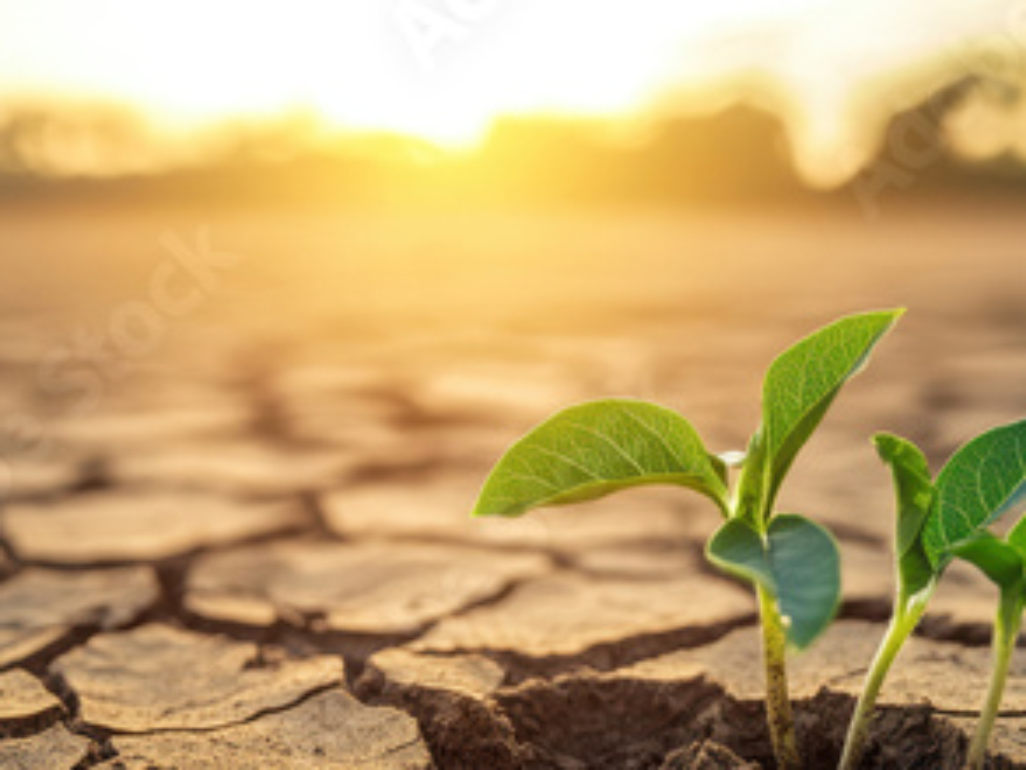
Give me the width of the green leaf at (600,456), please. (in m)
0.018m
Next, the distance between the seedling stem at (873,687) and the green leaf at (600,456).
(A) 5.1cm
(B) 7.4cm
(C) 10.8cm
B
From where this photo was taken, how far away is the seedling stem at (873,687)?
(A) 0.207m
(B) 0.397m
B
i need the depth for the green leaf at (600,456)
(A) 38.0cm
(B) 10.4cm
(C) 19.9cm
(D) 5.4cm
A
